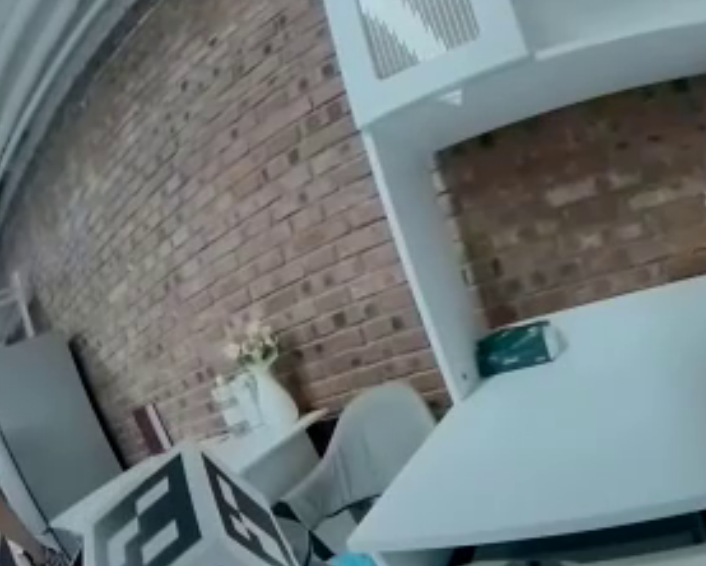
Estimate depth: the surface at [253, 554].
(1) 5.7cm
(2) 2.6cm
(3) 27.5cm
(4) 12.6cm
4
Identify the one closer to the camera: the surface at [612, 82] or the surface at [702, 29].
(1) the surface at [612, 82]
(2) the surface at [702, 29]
2
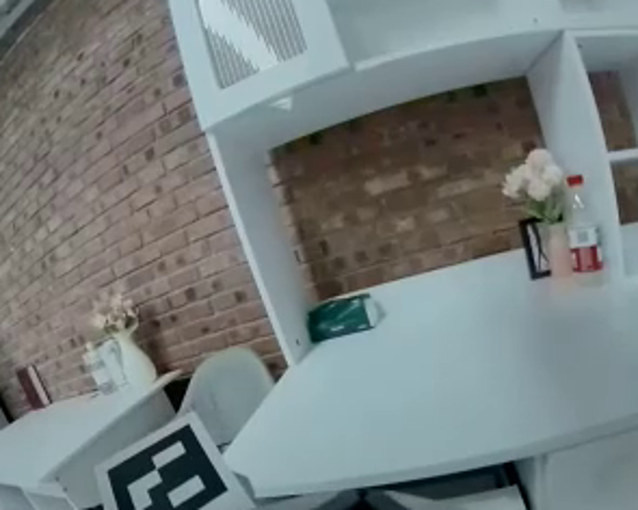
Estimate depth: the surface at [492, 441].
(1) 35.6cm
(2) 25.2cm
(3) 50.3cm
2
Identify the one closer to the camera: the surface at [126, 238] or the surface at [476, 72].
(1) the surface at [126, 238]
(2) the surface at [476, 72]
2
